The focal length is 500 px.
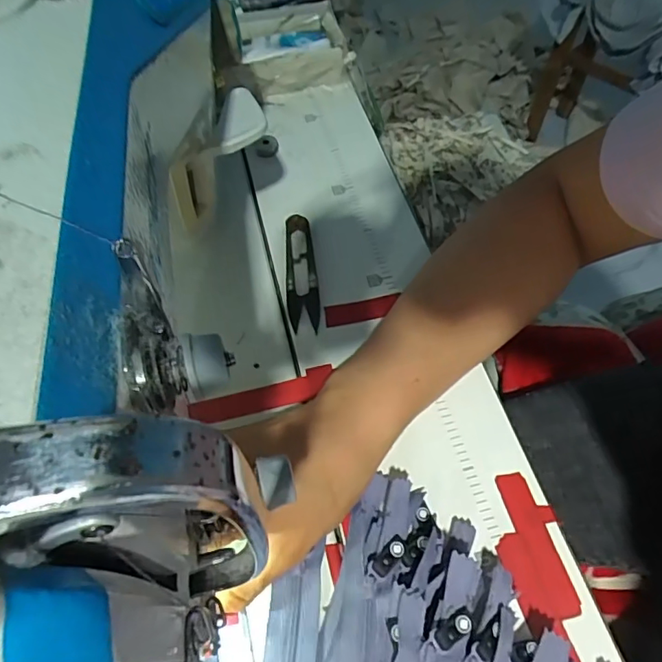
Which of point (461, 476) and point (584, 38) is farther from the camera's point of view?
point (584, 38)

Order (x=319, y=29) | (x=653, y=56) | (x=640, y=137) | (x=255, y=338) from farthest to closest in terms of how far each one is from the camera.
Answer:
1. (x=653, y=56)
2. (x=319, y=29)
3. (x=255, y=338)
4. (x=640, y=137)

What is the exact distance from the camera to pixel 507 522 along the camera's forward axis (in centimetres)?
28.2

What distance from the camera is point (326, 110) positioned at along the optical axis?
48.4 cm

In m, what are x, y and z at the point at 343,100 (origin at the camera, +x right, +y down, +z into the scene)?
(0.013, -0.227, 0.495)

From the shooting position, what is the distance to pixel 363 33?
6.089 feet

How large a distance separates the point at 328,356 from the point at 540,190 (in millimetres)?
190

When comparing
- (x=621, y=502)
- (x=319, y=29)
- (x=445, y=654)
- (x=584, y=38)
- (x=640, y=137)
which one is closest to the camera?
(x=445, y=654)

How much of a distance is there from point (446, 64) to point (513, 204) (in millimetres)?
1760

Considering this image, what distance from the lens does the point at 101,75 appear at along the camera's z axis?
147mm

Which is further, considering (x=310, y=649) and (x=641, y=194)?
(x=641, y=194)

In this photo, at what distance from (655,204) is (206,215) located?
0.29 m

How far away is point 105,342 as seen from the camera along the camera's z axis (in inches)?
4.07

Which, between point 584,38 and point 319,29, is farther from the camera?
point 584,38

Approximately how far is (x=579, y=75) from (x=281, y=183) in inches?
69.75

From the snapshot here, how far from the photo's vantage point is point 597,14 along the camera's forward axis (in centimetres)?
132.8

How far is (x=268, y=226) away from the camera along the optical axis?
15.93 inches

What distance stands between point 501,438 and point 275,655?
172 mm

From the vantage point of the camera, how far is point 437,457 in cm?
30.2

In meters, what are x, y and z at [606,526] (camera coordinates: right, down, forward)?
(0.248, 0.176, 0.453)

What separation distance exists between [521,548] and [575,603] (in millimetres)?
35

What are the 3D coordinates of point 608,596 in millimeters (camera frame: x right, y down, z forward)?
(282, 269, 511)

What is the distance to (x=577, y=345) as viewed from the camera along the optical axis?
1.971ft
